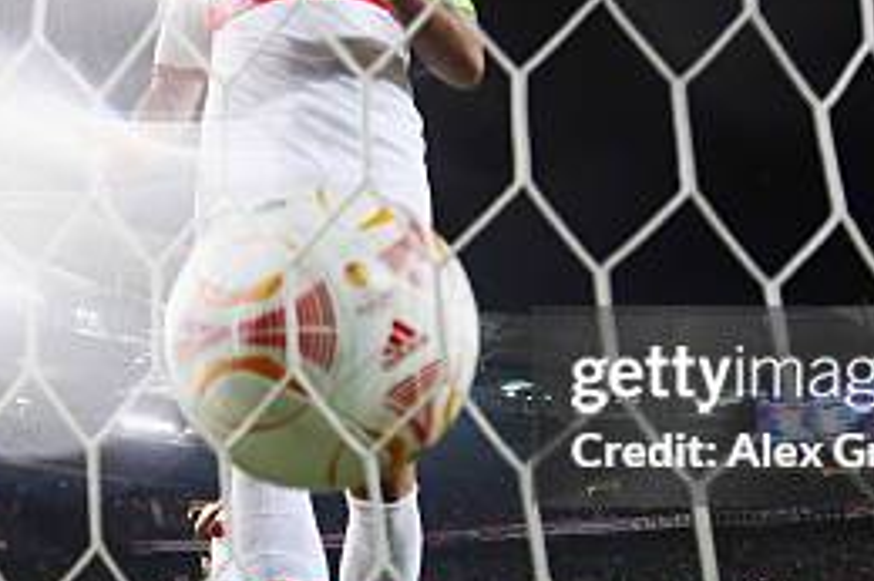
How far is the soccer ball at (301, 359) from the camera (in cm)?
142.1
